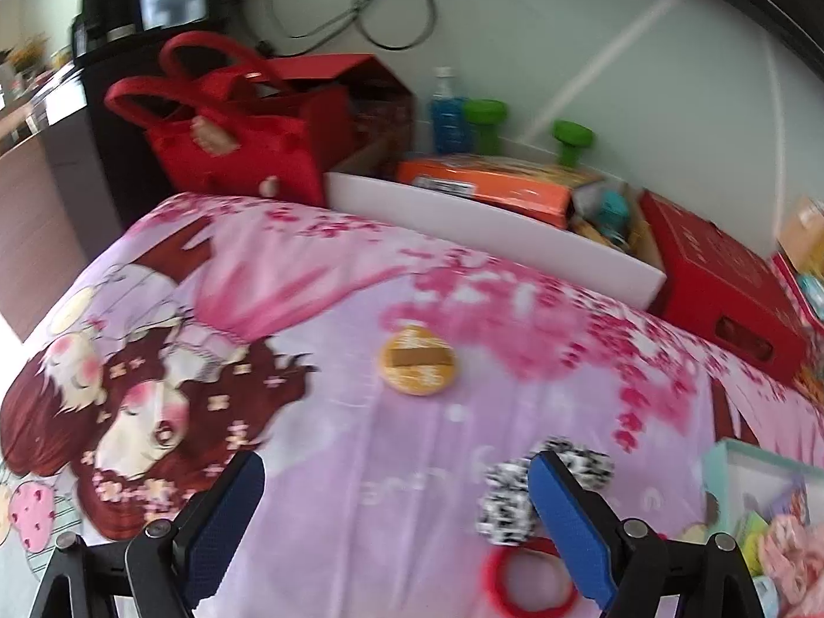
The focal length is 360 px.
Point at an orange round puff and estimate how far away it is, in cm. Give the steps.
Position in the image: (417, 359)
Edges: (387, 340), (446, 387)
Size in pixels = sqrt((446 - 387)**2 + (387 - 340)**2) = 75 px
Actual size ~ 5.2 cm
Depth = focal length * actual size / size in pixels = 360 * 5.2 / 75 = 25.0 cm
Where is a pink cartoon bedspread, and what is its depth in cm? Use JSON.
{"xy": [372, 434], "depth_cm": 22.3}
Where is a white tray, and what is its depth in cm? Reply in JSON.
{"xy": [489, 229], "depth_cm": 35.9}
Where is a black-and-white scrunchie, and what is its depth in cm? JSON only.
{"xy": [507, 505], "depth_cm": 17.1}
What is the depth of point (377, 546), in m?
0.18
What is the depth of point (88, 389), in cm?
21.7
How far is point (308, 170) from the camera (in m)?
0.37
